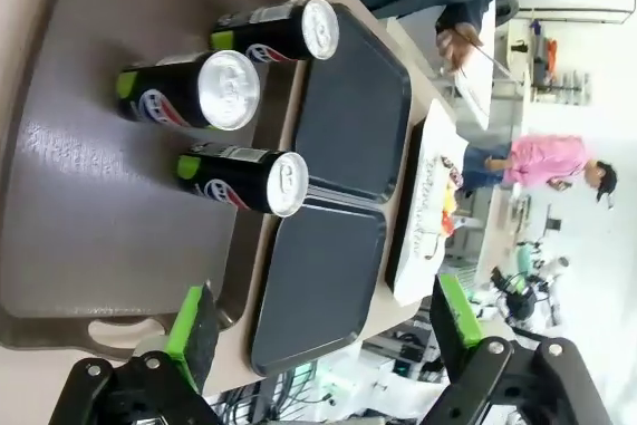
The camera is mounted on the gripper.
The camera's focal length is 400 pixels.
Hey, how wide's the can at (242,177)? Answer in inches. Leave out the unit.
1.9
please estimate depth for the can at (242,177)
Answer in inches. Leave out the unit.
12.3
